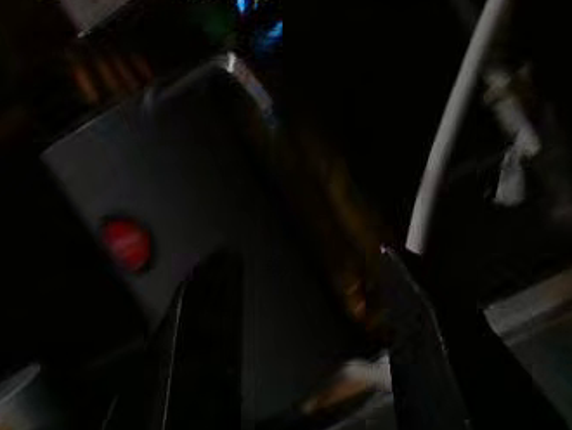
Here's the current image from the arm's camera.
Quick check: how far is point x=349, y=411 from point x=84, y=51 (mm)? 361 millimeters
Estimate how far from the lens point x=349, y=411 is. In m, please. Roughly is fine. 0.49 meters
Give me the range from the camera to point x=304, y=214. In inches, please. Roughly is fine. 20 inches
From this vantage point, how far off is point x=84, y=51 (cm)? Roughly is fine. 58 centimeters
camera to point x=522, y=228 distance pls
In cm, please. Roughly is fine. 52 centimeters
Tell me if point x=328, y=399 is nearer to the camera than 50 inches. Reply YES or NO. YES
